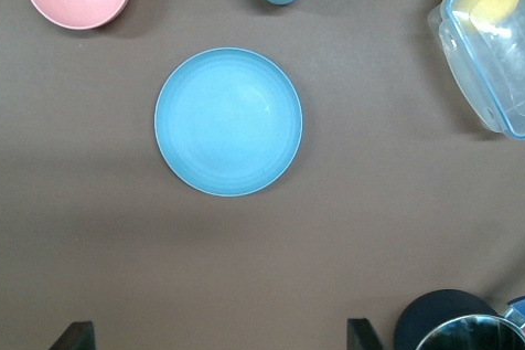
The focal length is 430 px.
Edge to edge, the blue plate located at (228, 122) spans 203 mm.
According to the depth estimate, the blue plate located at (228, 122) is 597 mm from the camera.
